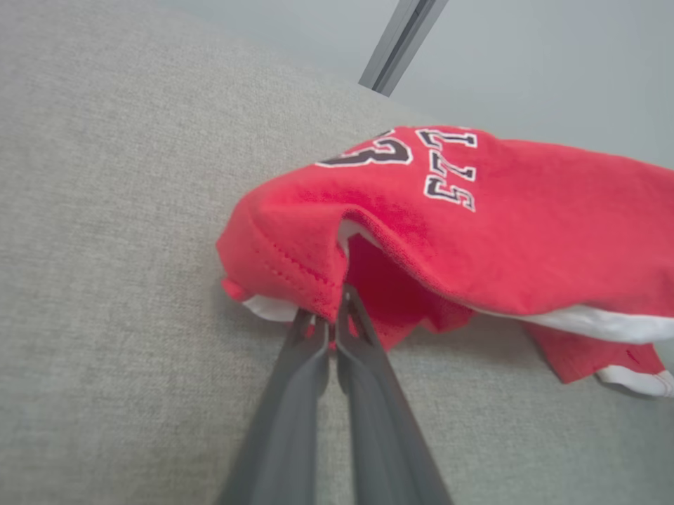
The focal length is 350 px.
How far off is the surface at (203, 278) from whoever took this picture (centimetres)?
12 centimetres

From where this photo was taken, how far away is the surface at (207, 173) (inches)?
6 inches

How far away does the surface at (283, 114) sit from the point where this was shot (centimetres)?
21 centimetres

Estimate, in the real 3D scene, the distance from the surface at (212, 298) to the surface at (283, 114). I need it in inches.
5 inches

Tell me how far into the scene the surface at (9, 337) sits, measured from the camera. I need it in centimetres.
9 centimetres

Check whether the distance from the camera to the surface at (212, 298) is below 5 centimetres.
No

